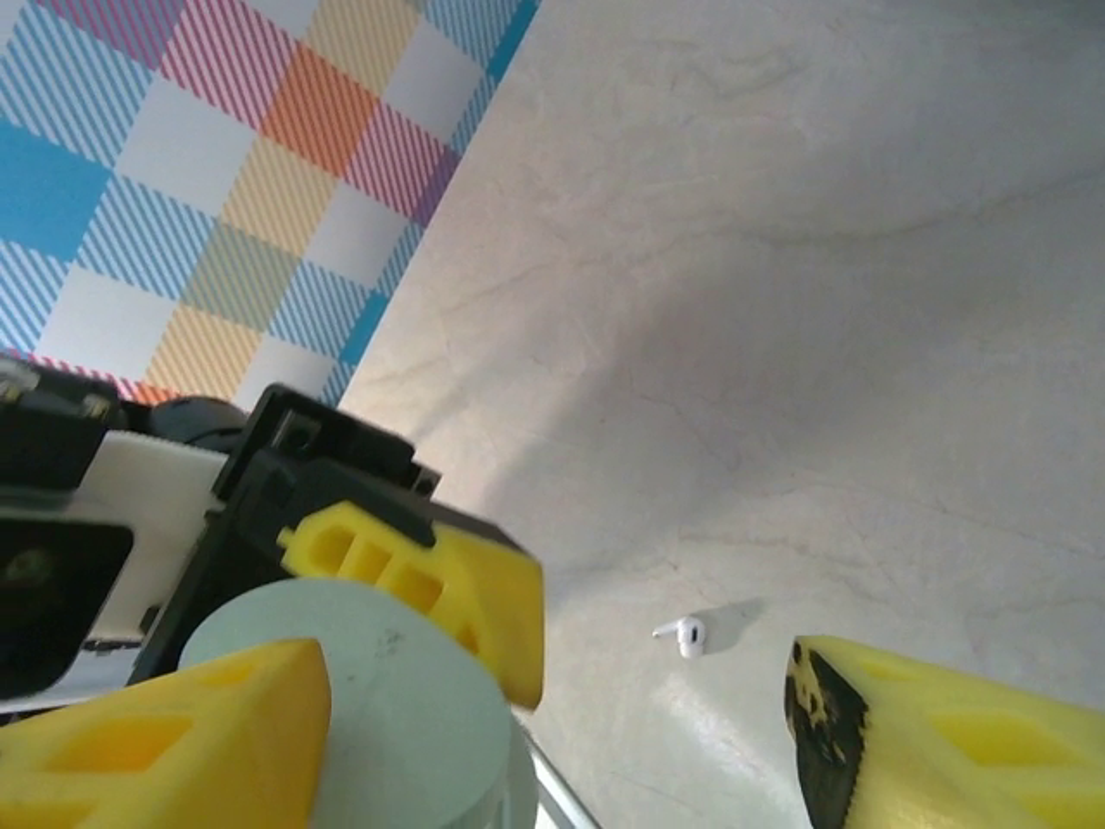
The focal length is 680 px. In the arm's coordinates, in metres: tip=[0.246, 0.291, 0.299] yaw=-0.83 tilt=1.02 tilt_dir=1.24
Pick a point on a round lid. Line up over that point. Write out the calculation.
Round lid: pixel (347, 708)
Where the gripper would land: (954, 683)
Offset right in the image: about -0.027 m
Offset up in the image: about -0.004 m
Image right, in the arm's axes = (cos(yaw), sin(yaw)) = (cos(-0.83), sin(-0.83)) = (0.675, -0.738)
Image up, in the arm's axes = (-sin(yaw), cos(yaw)) = (0.738, 0.675)
Move = offset right * image right + offset up * image up = -0.027 * (0.675, -0.738) + (-0.004) * (0.738, 0.675) = (-0.021, 0.017) m
Goal = tip + move = (0.246, 0.291) + (-0.021, 0.017) = (0.225, 0.308) m
Distance to move = sqrt((-0.021)^2 + 0.017^2) = 0.027 m
Lined up before the move (within 0.02 m)? 0.027 >= 0.02, so no
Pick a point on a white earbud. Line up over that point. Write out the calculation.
White earbud: pixel (689, 638)
Where the gripper would land: (954, 683)
Offset right in the image: about -0.126 m
Offset up in the image: about 0.027 m
Image right, in the arm's axes = (cos(yaw), sin(yaw)) = (cos(-0.83), sin(-0.83)) = (0.675, -0.738)
Image up, in the arm's axes = (-sin(yaw), cos(yaw)) = (0.738, 0.675)
Move = offset right * image right + offset up * image up = -0.126 * (0.675, -0.738) + 0.027 * (0.738, 0.675) = (-0.065, 0.111) m
Goal = tip + move = (0.246, 0.291) + (-0.065, 0.111) = (0.181, 0.402) m
Distance to move = sqrt((-0.065)^2 + 0.111^2) = 0.129 m
Lined up before the move (within 0.02 m)? 0.129 >= 0.02, so no
